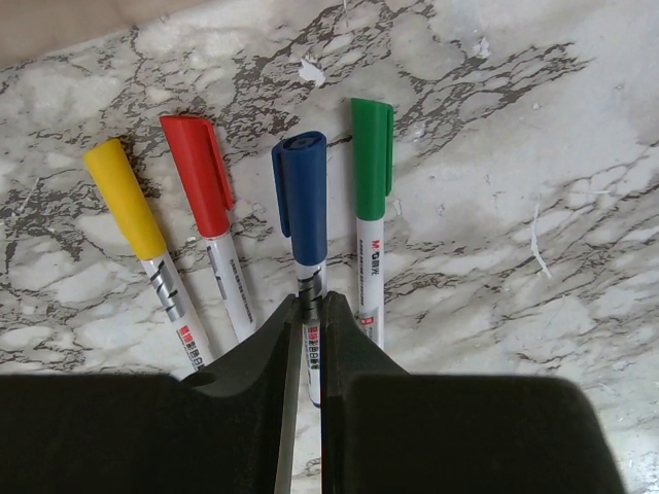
Q1. From the viewpoint of someone looking back toward the camera, is the blue cap located at (301, 154) right of the yellow cap located at (108, 165)?
A1. no

Q2. Facing the camera, which way do I nudge the yellow cap located at (108, 165) so it gets nearer the green cap located at (372, 115), my left or right?
A2. left

